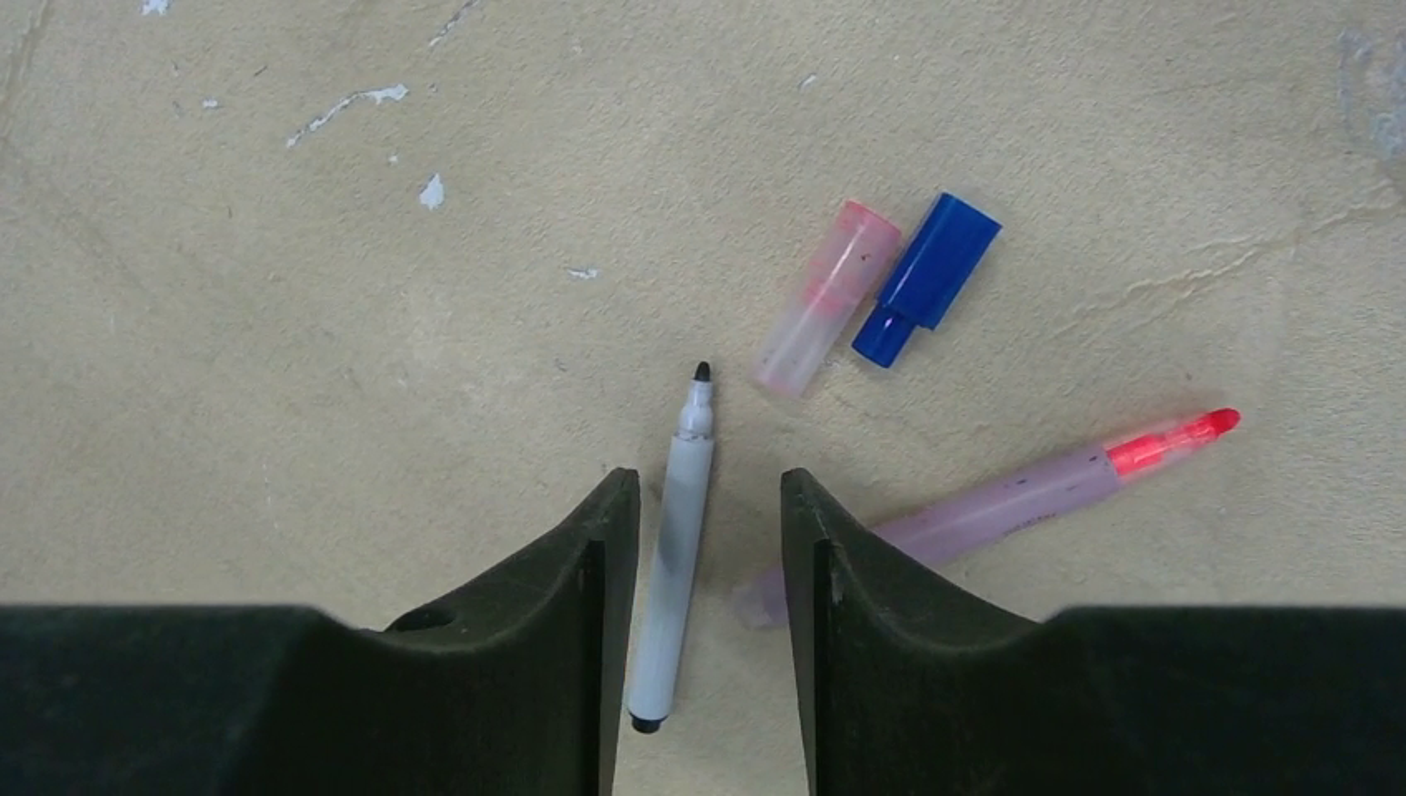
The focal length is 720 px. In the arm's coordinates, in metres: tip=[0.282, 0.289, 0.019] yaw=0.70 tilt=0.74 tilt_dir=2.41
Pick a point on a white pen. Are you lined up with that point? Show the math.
White pen: at (690, 448)
Going straight down, the gripper lands at: (711, 478)
Error right in the image ≈ -0.004 m
Error up in the image ≈ 0.007 m
Image right, in the arm's axes = (cos(yaw), sin(yaw)) = (cos(0.70), sin(0.70)) = (0.765, 0.644)
Image up, in the arm's axes = (-sin(yaw), cos(yaw)) = (-0.644, 0.765)
Move = error right × image right + error up × image up = -0.004 × (0.765, 0.644) + 0.007 × (-0.644, 0.765) = (-0.008, 0.003) m
Target = tip + move = (0.282, 0.289) + (-0.008, 0.003) = (0.274, 0.292) m
Distance to move = √((-0.008)² + 0.003²) = 0.009 m
Lined up (within 0.02 m)? 0.009 < 0.02, so yes
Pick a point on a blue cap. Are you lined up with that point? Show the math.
Blue cap: at (959, 231)
Going straight down, the gripper lands at: (711, 478)
Error right in the image ≈ 0.047 m
Error up in the image ≈ 0.051 m
Image right, in the arm's axes = (cos(yaw), sin(yaw)) = (cos(0.70), sin(0.70)) = (0.765, 0.644)
Image up, in the arm's axes = (-sin(yaw), cos(yaw)) = (-0.644, 0.765)
Move = error right × image right + error up × image up = 0.047 × (0.765, 0.644) + 0.051 × (-0.644, 0.765) = (0.003, 0.069) m
Target = tip + move = (0.282, 0.289) + (0.003, 0.069) = (0.285, 0.358) m
Distance to move = √(0.003² + 0.069²) = 0.069 m
Lined up (within 0.02 m)? 0.069 ≥ 0.02, so no
